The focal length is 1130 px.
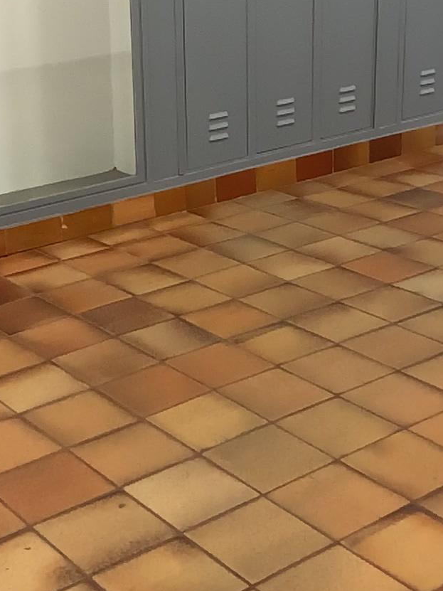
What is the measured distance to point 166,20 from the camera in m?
4.64

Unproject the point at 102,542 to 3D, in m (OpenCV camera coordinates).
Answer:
(-0.27, 0.56, 2.62)

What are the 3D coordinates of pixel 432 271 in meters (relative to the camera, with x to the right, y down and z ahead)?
(0.76, -0.09, 4.15)

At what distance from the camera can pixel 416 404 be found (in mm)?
3214

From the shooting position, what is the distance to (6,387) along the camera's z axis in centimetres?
332

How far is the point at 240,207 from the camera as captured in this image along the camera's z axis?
16.0 feet

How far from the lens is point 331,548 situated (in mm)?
2597

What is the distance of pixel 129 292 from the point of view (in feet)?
13.1

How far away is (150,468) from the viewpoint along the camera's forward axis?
2919mm

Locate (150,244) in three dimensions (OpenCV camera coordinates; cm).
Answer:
(-28, -20, 445)

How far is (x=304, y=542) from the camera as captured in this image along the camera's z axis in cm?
262

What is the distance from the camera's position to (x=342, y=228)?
4.61 metres
